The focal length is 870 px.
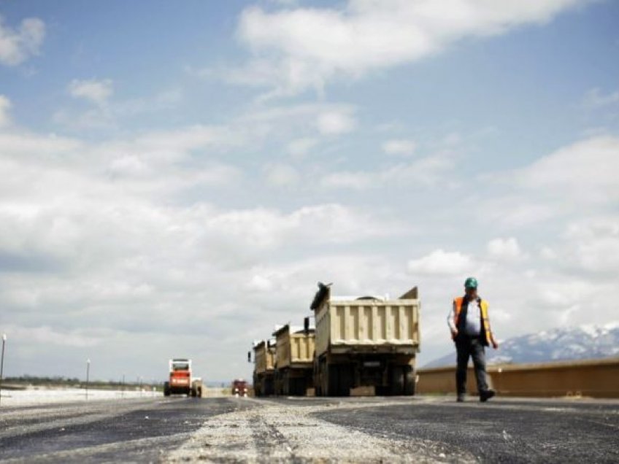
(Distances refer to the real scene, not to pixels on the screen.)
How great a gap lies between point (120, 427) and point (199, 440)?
224 centimetres

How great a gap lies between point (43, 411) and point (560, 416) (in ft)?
25.0

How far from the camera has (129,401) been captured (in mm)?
24078

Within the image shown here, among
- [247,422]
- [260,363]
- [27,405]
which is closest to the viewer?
[247,422]

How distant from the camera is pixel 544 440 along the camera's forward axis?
6019 mm

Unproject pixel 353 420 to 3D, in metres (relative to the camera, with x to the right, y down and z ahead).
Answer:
(0.44, 1.88, 8.68)

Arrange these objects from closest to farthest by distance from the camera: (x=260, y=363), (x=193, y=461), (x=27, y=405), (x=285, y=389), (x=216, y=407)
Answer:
(x=193, y=461) < (x=216, y=407) < (x=27, y=405) < (x=285, y=389) < (x=260, y=363)

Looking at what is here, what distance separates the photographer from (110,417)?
994cm

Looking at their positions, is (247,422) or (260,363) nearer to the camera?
(247,422)

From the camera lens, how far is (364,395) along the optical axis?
24593 millimetres

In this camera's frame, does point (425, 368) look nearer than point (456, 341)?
No

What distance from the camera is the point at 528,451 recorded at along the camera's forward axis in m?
5.13

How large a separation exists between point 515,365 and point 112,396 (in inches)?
1090

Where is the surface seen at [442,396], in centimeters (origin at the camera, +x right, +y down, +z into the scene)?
(362, 448, 2373)

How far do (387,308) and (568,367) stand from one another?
4937 millimetres

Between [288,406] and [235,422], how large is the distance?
6132 mm

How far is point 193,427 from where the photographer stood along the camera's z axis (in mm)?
7324

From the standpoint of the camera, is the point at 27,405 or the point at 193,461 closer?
the point at 193,461

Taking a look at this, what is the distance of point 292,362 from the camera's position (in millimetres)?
32156

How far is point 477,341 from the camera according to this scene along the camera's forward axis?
1480 cm

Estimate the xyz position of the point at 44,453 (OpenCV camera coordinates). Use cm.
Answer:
(-148, 124, 488)

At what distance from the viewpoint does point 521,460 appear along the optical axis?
4547mm

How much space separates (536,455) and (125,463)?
2266 mm
